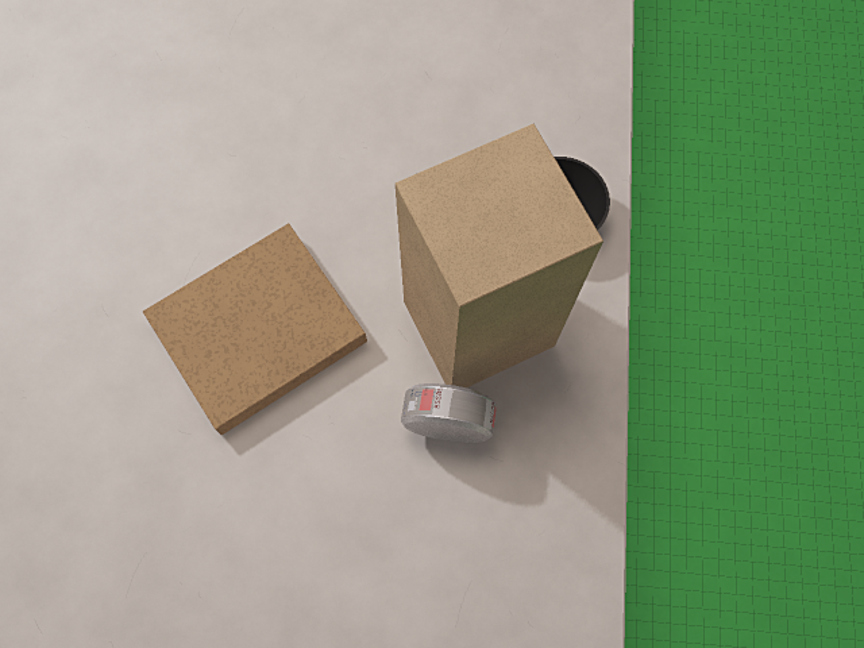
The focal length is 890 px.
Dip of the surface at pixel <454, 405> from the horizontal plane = 6 degrees
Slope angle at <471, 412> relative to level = 29 degrees
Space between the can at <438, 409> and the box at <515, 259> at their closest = 1.0cm
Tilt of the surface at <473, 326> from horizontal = 90 degrees
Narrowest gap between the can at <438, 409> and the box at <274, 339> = 7.4cm
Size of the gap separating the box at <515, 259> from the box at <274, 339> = 5.0cm
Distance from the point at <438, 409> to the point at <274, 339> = 18.5cm
